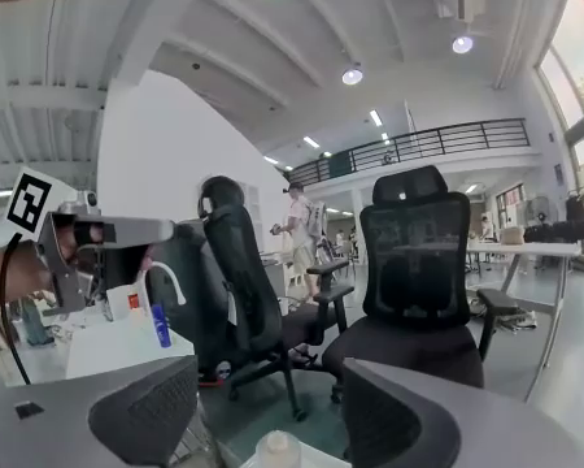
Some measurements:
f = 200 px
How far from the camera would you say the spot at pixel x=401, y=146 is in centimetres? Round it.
544

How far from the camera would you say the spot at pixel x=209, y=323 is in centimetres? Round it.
103

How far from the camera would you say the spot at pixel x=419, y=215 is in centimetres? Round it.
86

